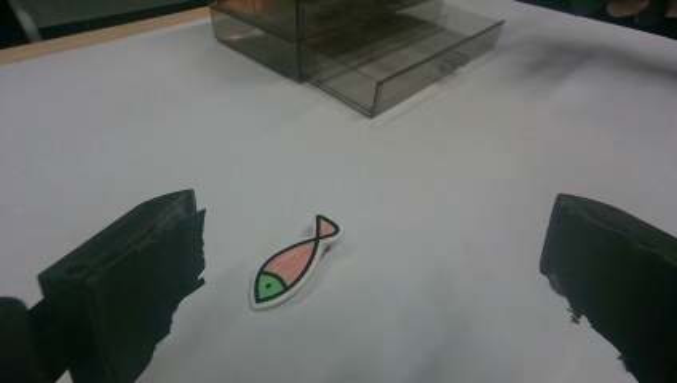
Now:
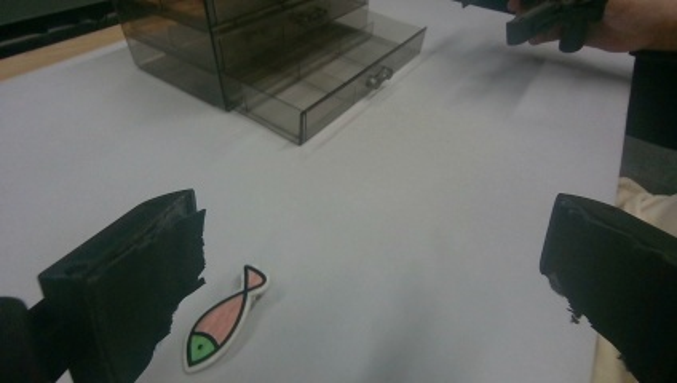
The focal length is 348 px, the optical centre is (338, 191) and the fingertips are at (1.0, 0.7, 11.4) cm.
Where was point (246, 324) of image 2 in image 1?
[316, 271]
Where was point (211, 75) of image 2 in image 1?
[290, 45]
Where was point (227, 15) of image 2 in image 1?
out of view
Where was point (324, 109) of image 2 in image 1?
[397, 87]
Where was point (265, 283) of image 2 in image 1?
[338, 233]
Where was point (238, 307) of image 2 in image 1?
[309, 253]
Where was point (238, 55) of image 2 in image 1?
[317, 31]
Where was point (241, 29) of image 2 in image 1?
[322, 6]
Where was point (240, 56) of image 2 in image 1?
[317, 34]
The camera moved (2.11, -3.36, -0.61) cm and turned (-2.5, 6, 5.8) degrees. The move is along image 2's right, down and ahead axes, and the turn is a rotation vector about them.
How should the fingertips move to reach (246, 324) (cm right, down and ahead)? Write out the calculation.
Same point in image 1: (316, 271)
Lens distortion: small
Without the rotation = (316, 271) rotated by (2.5, -6, -5.8) degrees = (287, 260)
Disparity in y = 260 - 324 = -64 px
Pixels from centre = 260 - 191 = 69 px
Depth = (focal length * move down - pixels from centre * move ahead) / disparity = (348 * (-3.36) - 69 * (-0.61)) / (-64) = (-1169.28 - (-42.09)) / (-64) = -1127.19 / (-64) = 17.6 cm
Right of the camera = (x - centre x) * depth / focal length = (246 - 338) * 17.6 / 348 = -4.7 cm
Down from the camera = (y - centre y) * depth / focal length = (324 - 191) * 17.6 / 348 = 6.7 cm
From the fingertips = (right, down, depth) - fingertips = (-4.7, 6.7, 17.6) - (1.0, 0.7, 11.4) = (-5.7, 6.0, 6.2) cm
Would closing now pinch that exact spot? no
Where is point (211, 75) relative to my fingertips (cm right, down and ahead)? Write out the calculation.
Same point in image 1: (290, 45)
Lens distortion: small
Without the rotation = (290, 45) rotated by (2.5, -6, -5.8) degrees = (235, 31)
Disparity in y = 31 - 75 = -44 px
Pixels from centre = 31 - 191 = -160 px
Depth = (focal length * move down - pixels from centre * move ahead) / disparity = (348 * (-3.36) - (-160) * (-0.61)) / (-44) = (-1169.28 - 97.6) / (-44) = -1266.88 / (-44) = 28.8 cm
Right of the camera = (x - centre x) * depth / focal length = (211 - 338) * 28.8 / 348 = -10.5 cm
Down from the camera = (y - centre y) * depth / focal length = (75 - 191) * 28.8 / 348 = -9.6 cm
From the fingertips = (right, down, depth) - fingertips = (-10.5, -9.6, 28.8) - (1.0, 0.7, 11.4) = (-11.5, -10.3, 17.4) cm
Would closing now pinch that exact spot? no
